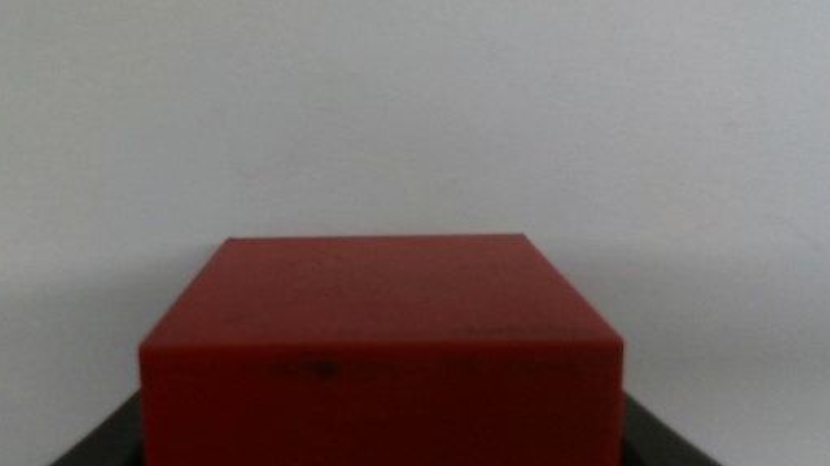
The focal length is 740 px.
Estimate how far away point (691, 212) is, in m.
0.126
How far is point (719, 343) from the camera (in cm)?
12.7
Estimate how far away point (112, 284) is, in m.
0.122
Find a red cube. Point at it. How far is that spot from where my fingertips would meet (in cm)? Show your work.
Where the fingertips would meet: pixel (385, 417), depth ~ 11.9 cm
Red cube: pixel (381, 370), depth ~ 7.8 cm
Forward = object depth - fingertip depth = 7.8 - 11.9 = -4.1 cm
Right of the fingertips ~ -0.3 cm
Down from the fingertips ~ -1.6 cm
Distance = sqrt(forward**2 + right**2 + down**2) = sqrt((-4.1)**2 + (-0.3)**2 + (-1.6)**2) = 4.4 cm
